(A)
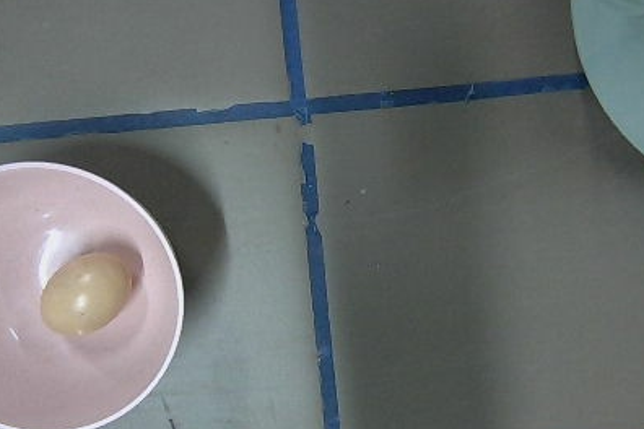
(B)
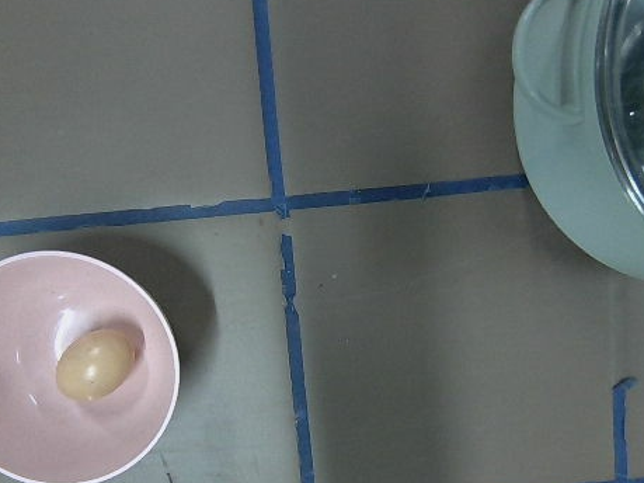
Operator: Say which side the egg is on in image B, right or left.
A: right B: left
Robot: B
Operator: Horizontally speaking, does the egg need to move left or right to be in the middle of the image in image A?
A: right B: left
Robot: A
